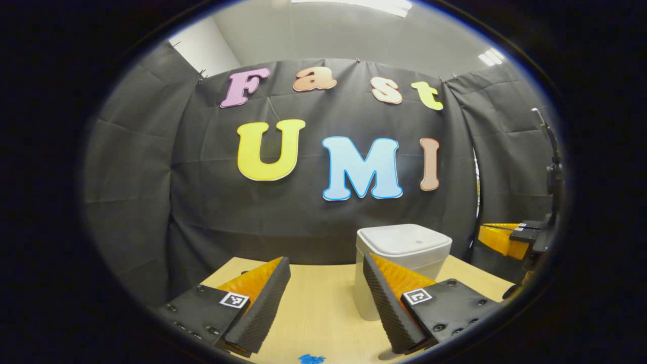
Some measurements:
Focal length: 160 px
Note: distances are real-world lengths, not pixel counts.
The segment joining the spot at pixel <324, 208> and the spot at pixel <417, 98> has a length of 81.9 cm.
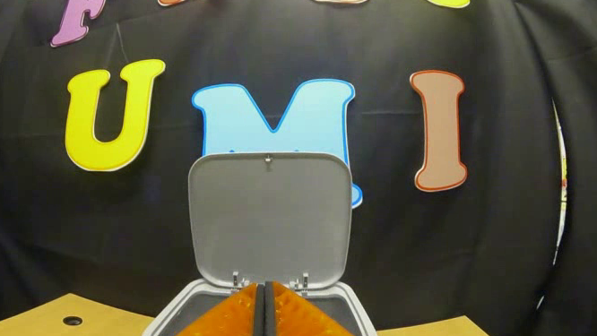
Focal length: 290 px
The segment joining the spot at pixel <384, 241> and the spot at pixel <344, 230> has a length of 29.1 cm.
